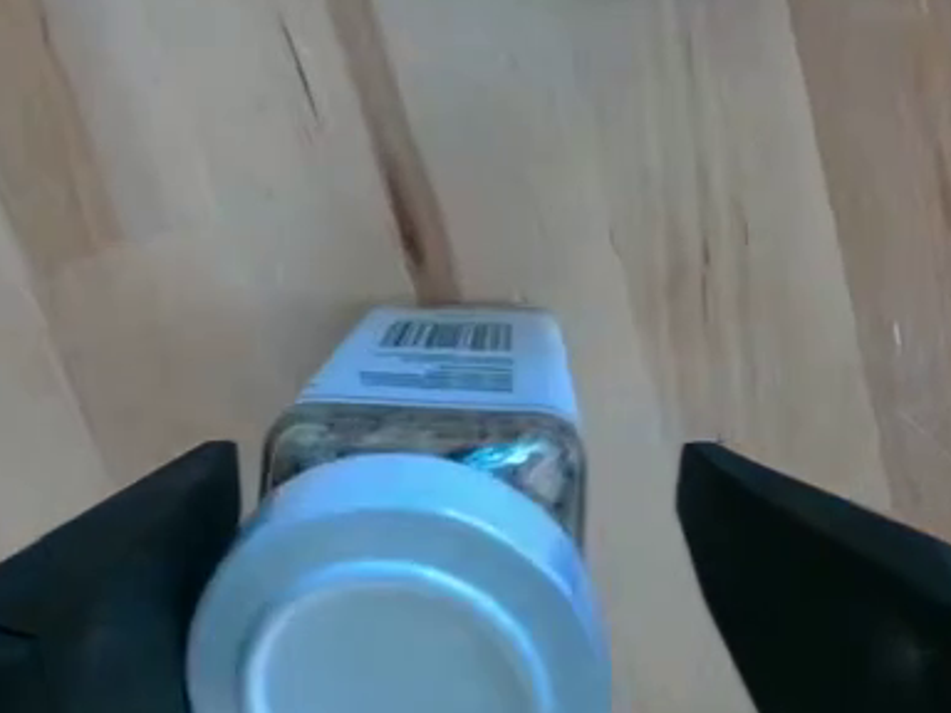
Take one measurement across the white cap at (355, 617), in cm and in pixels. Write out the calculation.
Real size ≈ 4.0 cm
Opposite edges: (196, 617), (595, 617)
Size in pixels = 595 - 196 = 399 px
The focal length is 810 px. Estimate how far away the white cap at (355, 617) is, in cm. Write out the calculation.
Depth = focal length · real size / size in pixels = 810 · 4.0 / 399 = 8.1 cm
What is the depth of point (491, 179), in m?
0.173
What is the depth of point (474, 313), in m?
0.171
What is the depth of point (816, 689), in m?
0.078
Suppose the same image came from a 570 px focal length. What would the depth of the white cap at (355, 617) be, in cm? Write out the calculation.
Depth = focal length · real size / size in pixels = 570 · 4.0 / 399 = 5.7 cm
